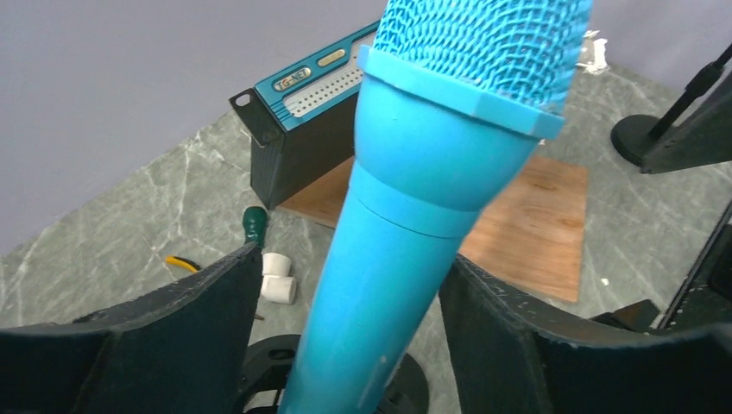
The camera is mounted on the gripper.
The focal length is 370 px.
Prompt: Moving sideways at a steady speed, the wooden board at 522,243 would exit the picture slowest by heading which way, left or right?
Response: Left

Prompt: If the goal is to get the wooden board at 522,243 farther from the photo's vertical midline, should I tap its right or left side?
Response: Left

